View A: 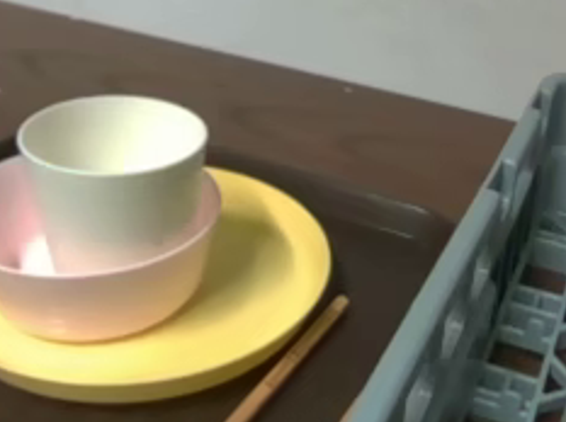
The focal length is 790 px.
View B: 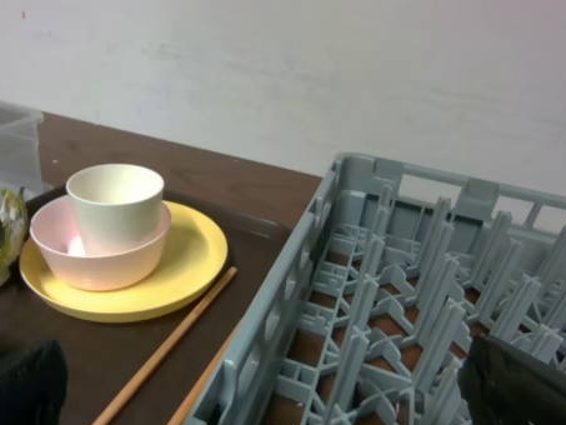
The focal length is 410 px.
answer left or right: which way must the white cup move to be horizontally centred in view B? right
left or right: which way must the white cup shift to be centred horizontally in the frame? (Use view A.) right
